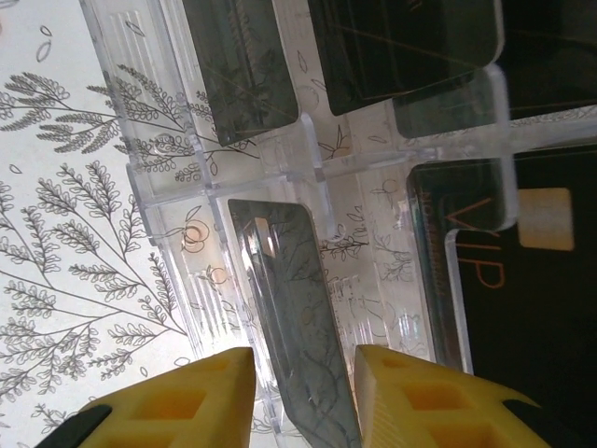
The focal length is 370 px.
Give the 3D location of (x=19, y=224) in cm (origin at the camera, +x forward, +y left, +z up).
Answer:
(13.6, 10.7, 0.0)

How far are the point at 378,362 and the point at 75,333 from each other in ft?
0.423

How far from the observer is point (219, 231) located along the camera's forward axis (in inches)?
5.76

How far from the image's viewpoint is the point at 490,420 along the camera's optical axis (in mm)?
58

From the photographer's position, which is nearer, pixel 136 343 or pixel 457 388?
pixel 457 388

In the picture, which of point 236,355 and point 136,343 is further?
point 136,343

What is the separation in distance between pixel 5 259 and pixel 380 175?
0.489ft

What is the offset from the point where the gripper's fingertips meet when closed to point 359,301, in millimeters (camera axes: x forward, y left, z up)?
(66, -24, 1)

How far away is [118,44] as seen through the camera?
0.129 m

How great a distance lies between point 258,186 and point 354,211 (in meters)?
0.040

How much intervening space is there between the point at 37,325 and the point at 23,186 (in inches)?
2.18

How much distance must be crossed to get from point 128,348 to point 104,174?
0.072 meters

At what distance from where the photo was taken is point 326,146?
142 mm

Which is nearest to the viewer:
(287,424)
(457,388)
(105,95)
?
(457,388)

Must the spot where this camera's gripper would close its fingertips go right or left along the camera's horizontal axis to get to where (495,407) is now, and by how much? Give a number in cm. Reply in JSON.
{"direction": "right", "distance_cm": 3.2}

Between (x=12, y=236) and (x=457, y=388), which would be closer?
(x=457, y=388)

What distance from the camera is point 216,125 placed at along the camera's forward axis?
138 mm

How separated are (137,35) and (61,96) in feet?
0.116

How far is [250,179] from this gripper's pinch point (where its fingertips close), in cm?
7.7

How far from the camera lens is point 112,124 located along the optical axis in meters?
0.134

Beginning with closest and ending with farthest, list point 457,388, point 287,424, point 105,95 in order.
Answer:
point 457,388 → point 105,95 → point 287,424

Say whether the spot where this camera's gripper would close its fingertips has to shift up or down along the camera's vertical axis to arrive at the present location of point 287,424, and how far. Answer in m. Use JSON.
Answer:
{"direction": "down", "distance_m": 0.057}

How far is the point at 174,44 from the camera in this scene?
0.132 metres

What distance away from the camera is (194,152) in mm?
140

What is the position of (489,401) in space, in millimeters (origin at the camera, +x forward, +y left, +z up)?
(63, -33, -31)

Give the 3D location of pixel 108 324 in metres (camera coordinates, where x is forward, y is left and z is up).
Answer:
(0.148, 0.079, -0.041)

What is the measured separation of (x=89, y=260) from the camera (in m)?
0.142
